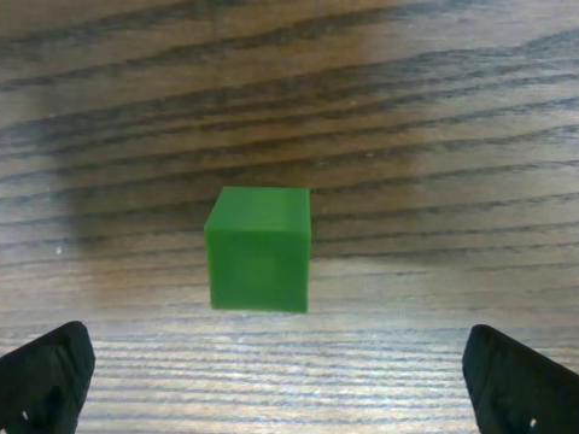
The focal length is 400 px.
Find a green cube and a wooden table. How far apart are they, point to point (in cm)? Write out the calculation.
Green cube: at (258, 248), depth: about 9.7 cm
Wooden table: at (498, 144), depth: about 10.8 cm
Gap across the image: about 7.1 cm
Depth gap = 10.8 - 9.7 = 1.1 cm
Straight-line distance = sqrt(gap across the image^2 + depth gap^2) = sqrt(7.1^2 + 1.1^2) = 7.2 cm
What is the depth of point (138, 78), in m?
0.105
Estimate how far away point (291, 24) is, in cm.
9.8
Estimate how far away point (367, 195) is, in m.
0.117
